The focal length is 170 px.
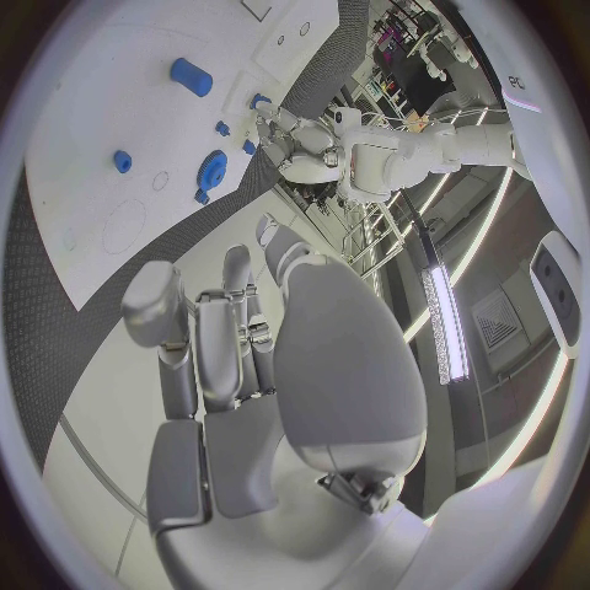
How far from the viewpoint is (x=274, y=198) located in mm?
1208

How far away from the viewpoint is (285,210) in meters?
1.281

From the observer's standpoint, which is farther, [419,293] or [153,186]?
[419,293]

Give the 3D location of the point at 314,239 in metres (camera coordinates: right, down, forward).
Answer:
(0.206, -0.367, 1.315)

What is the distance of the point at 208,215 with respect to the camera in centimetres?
35.9

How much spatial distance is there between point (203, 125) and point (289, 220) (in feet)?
3.904

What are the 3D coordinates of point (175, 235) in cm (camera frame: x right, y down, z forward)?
(-22.1, -9.4, 27.1)

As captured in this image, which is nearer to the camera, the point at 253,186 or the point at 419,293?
the point at 253,186

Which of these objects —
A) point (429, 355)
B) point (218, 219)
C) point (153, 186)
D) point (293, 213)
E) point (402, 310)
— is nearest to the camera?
point (153, 186)

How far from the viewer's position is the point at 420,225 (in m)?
0.569

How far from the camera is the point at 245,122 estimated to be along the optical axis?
0.218 meters

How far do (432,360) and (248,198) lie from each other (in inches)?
102.73

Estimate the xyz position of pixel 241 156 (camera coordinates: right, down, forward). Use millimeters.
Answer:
(-100, -235, 296)

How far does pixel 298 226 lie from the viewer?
52.89 inches

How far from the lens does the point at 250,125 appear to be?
0.237 meters

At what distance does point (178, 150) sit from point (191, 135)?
2.1 centimetres

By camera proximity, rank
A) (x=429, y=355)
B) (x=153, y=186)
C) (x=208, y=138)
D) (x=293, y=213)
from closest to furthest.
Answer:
(x=153, y=186)
(x=208, y=138)
(x=293, y=213)
(x=429, y=355)

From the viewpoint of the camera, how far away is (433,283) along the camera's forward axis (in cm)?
50.6

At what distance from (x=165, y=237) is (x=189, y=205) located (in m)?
0.064

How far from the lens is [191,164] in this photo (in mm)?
184

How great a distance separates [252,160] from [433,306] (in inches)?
28.48

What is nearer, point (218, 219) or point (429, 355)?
point (218, 219)

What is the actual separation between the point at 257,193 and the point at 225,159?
0.403 meters
